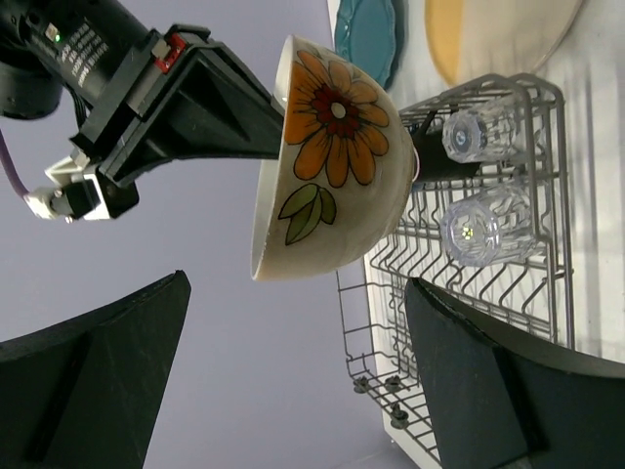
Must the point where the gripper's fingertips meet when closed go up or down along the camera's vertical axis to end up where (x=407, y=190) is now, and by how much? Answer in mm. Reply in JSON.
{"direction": "up", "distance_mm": 39}

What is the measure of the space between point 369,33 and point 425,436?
2.331 feet

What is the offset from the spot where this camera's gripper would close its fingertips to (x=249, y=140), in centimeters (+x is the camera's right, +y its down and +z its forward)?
(-3.1, -7.6, 8.1)

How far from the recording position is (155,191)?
671 mm

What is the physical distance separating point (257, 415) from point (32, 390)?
0.775 metres

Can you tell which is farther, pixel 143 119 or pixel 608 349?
pixel 608 349

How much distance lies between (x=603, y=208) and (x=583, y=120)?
0.080 meters

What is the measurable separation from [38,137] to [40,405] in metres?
0.675

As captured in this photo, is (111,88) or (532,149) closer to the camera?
(111,88)

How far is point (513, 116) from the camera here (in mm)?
357

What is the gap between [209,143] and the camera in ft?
0.764

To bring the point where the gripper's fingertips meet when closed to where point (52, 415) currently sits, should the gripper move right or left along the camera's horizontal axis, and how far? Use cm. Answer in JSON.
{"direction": "left", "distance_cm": 4.4}

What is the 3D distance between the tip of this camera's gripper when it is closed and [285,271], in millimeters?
13

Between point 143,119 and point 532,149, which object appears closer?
point 143,119

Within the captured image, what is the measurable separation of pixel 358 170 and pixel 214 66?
11.1cm

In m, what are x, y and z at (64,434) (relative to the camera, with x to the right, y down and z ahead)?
(-0.050, 0.040, 0.076)

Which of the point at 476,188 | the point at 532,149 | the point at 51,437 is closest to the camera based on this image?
the point at 51,437

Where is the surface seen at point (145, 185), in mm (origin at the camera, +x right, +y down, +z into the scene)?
(-288, -90, 664)

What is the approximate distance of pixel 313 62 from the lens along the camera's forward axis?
146 millimetres

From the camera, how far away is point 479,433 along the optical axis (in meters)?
0.084

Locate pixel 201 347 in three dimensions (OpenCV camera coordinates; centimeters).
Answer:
(-20.6, 20.8, 71.8)

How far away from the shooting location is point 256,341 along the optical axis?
0.753 m

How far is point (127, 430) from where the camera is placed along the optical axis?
10.2 cm

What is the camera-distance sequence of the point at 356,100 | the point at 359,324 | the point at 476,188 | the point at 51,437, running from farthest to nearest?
the point at 359,324
the point at 476,188
the point at 356,100
the point at 51,437

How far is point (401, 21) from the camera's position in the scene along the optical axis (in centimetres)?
54.2

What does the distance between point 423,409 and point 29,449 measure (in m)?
0.690

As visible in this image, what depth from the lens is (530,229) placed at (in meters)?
0.345
